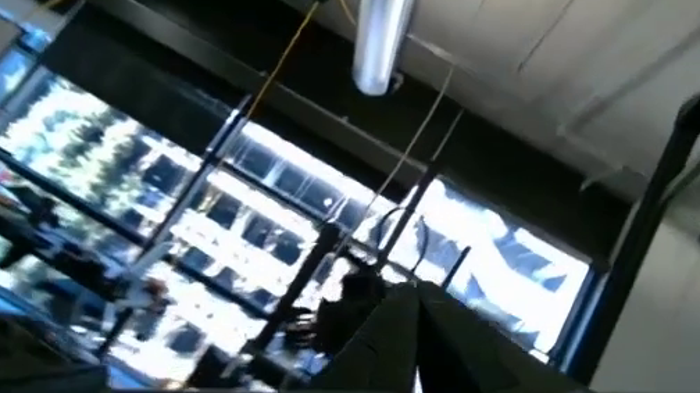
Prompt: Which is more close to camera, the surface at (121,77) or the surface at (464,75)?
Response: surface at (464,75)

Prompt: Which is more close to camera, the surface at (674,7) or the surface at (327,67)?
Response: surface at (674,7)

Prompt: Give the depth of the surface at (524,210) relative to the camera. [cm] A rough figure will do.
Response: 334

